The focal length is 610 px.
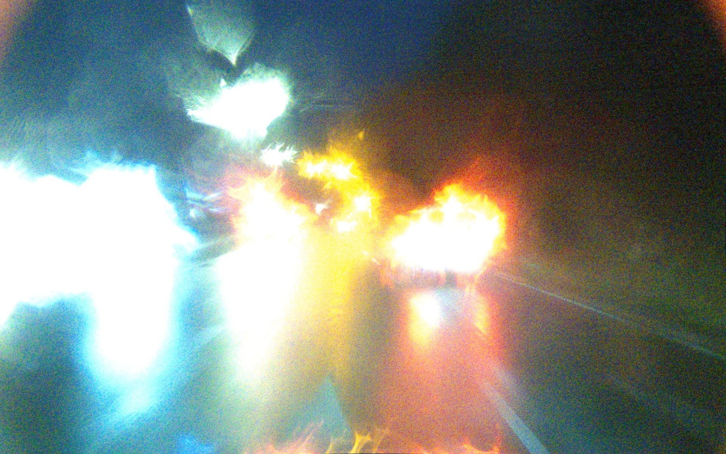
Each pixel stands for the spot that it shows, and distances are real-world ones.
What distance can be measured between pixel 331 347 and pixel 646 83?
17.5 metres

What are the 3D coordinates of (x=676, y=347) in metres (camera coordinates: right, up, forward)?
(4.00, -1.53, 7.92)

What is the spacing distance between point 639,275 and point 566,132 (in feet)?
51.4

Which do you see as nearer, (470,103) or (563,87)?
(563,87)

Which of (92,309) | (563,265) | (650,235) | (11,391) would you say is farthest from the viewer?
(563,265)

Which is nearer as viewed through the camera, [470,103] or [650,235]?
[650,235]

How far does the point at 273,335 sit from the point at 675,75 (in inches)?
619

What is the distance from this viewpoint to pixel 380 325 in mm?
9099

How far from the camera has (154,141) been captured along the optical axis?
21.0 meters

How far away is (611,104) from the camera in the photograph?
74.5 feet

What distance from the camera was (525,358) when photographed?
7145mm

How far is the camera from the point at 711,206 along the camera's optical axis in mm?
13498

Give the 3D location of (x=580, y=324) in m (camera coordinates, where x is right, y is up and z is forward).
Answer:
(3.30, -1.50, 9.49)

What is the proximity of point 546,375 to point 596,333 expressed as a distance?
2.70 m

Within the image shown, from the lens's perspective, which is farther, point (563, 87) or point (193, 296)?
point (563, 87)

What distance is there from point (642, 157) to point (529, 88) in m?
7.18

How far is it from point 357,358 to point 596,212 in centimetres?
986

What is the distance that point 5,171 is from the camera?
55280 millimetres

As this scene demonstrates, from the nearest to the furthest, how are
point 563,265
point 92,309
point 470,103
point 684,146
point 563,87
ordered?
point 92,309
point 563,265
point 684,146
point 563,87
point 470,103

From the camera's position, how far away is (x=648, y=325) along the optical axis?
9316 millimetres

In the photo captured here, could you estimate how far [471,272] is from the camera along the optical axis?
14.4 metres

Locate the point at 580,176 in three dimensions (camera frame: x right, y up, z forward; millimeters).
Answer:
(8071, 1704, 23231)

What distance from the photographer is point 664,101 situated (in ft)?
61.0
